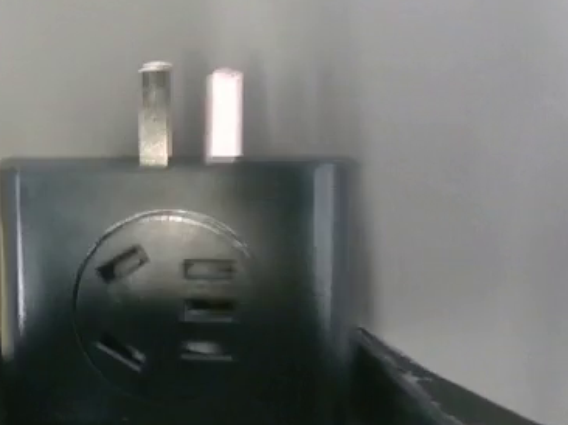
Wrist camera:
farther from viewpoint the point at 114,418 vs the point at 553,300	The point at 553,300.
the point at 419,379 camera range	10.7 centimeters.
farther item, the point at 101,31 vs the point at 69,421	The point at 101,31.
